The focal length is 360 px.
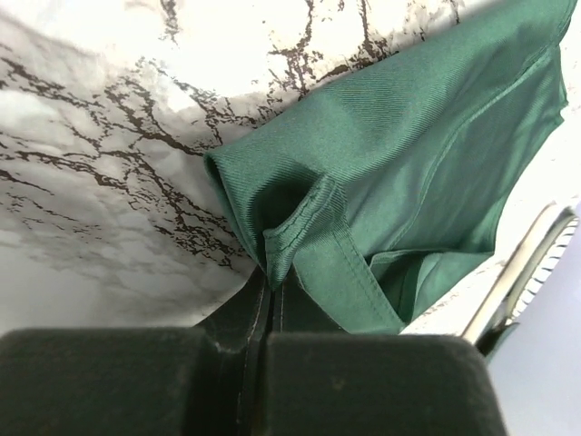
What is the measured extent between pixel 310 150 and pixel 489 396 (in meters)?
0.102

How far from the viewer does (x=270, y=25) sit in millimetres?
103

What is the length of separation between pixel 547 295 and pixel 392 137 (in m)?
0.776

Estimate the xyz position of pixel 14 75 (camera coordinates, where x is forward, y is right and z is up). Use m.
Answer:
(0.072, -0.057, 0.030)

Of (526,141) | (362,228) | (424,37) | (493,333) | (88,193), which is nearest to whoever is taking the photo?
(88,193)

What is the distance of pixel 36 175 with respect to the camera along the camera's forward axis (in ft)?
0.273

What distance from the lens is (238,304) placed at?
96mm

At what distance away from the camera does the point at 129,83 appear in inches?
3.41

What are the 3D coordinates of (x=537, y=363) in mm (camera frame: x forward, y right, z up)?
(717, 500, -288)

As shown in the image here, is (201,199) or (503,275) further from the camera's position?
(503,275)

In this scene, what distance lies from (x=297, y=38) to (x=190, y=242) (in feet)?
0.247

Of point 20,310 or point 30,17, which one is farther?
point 20,310

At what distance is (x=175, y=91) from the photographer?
0.095 meters

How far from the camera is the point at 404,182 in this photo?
191 mm

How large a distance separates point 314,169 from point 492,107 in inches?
6.32

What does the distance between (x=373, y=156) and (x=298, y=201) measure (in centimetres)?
3.7

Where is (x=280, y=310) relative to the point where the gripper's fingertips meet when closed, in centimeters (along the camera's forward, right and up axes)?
(-5.8, 0.3, -0.4)

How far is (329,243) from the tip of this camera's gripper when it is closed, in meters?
0.024

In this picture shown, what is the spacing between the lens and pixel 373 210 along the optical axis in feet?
0.606

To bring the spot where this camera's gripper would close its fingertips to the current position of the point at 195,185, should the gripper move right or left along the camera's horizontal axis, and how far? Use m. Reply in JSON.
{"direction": "left", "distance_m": 0.024}

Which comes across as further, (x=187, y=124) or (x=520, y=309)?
(x=520, y=309)

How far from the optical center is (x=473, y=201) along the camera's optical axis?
0.917 feet

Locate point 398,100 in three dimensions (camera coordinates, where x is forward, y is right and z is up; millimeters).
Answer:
(139, 41, 48)

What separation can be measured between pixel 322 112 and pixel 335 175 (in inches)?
0.94

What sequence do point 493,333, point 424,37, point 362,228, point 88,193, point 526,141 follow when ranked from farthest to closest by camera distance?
point 493,333
point 526,141
point 362,228
point 424,37
point 88,193

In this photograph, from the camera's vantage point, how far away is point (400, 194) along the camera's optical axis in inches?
7.67

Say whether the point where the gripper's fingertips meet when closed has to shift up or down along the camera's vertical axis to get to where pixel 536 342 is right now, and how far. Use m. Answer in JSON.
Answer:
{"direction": "down", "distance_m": 0.229}
